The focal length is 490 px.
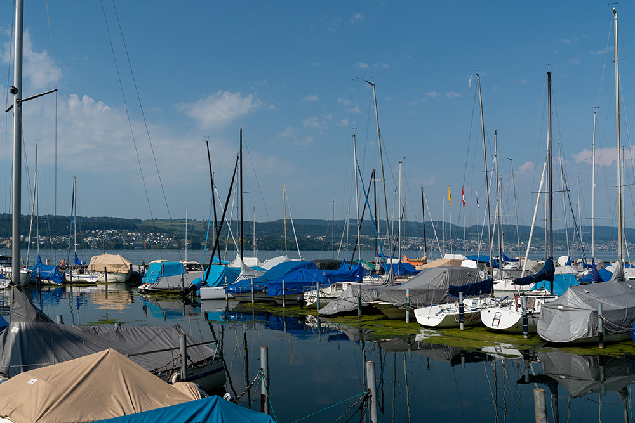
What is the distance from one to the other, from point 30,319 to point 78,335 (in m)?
1.59

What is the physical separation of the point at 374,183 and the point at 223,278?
88.0 feet

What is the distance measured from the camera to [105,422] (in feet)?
29.6

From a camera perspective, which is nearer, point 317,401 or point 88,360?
point 88,360

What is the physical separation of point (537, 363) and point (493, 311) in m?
6.18

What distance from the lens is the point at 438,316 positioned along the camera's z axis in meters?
26.3

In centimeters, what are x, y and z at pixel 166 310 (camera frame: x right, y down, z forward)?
(-1150, 756, 3772)

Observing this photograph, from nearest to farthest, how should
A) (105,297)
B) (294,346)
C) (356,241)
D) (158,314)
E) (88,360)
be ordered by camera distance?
(88,360) → (294,346) → (158,314) → (105,297) → (356,241)

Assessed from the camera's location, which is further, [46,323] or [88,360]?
[46,323]

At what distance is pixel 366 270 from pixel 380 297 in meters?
15.9

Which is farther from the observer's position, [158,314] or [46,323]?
[158,314]

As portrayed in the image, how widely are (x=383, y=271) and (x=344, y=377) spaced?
32244 millimetres

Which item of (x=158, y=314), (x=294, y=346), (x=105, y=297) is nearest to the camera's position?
(x=294, y=346)

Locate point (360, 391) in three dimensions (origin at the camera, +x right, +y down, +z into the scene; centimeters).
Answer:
(139, 585, 1603)

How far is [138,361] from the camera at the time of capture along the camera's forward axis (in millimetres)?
14945

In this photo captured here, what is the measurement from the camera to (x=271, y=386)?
16750 mm

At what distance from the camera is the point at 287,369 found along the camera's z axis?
19.1 meters

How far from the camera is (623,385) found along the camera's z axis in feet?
52.5

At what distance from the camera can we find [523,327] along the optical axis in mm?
23344

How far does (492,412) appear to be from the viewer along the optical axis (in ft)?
46.4

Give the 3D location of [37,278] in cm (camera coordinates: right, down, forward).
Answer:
(-3375, 810, 5953)

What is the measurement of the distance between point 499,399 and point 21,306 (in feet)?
46.8

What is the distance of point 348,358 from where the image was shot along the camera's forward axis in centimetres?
2064
